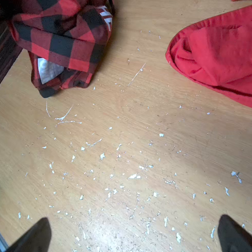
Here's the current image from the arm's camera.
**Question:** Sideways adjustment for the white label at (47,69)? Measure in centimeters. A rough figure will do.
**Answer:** 17 cm to the left

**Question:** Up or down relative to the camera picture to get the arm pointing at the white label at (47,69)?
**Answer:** Up

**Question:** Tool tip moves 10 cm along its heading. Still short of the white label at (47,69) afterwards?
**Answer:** Yes

